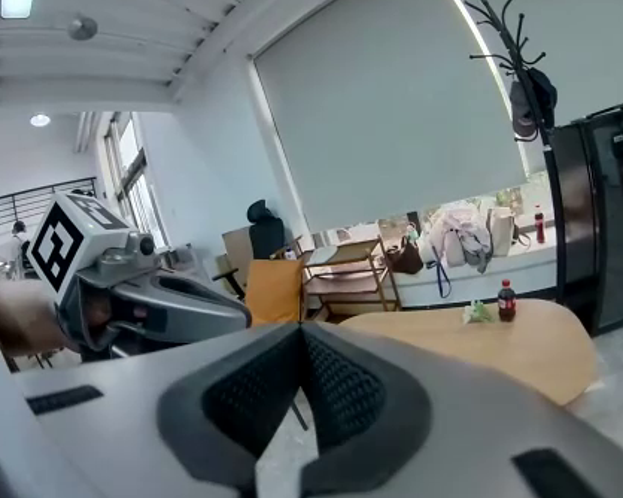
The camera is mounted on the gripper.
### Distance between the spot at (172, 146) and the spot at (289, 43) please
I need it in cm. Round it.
200 centimetres

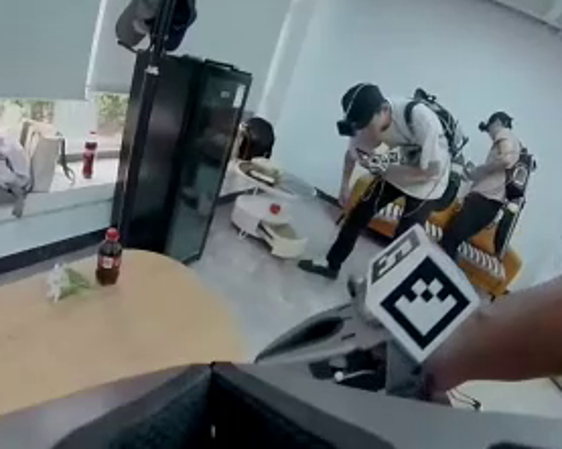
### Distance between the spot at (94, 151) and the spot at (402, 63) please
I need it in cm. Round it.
307 centimetres

